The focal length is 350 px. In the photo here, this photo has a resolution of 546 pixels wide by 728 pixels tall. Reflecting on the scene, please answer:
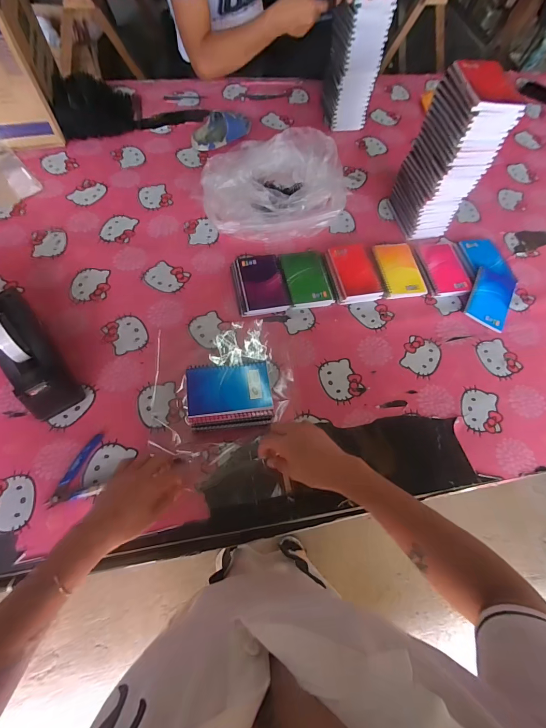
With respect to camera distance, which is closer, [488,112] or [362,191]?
[488,112]

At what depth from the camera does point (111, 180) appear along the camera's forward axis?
83.6cm

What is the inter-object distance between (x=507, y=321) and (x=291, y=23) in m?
0.842

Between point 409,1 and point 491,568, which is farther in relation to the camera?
point 409,1

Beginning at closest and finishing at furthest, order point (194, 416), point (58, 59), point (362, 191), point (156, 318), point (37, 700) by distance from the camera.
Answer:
point (194, 416) < point (156, 318) < point (362, 191) < point (37, 700) < point (58, 59)

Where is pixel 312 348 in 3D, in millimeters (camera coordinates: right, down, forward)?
(74, -29, 657)

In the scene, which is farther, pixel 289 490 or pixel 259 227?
pixel 259 227

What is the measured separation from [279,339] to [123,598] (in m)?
1.128

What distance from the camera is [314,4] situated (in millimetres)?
781

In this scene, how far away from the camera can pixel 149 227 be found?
0.776 m

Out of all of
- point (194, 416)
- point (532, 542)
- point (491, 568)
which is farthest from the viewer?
point (532, 542)

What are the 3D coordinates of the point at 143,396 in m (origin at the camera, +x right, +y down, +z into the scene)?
(-0.223, 0.057, 0.596)

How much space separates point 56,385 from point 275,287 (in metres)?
0.429

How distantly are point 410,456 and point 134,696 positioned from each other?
19.21 inches

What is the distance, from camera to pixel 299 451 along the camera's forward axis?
49.2 centimetres

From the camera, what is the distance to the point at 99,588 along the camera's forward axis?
1162 mm

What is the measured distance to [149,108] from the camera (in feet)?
3.180

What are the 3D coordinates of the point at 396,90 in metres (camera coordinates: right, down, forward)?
(0.391, -0.868, 1.096)

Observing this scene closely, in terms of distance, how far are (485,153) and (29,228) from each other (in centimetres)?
92.8

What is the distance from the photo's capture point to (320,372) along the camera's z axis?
2.096 feet

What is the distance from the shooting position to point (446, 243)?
79.1 centimetres

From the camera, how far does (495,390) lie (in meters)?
0.644

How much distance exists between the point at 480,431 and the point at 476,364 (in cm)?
13.7
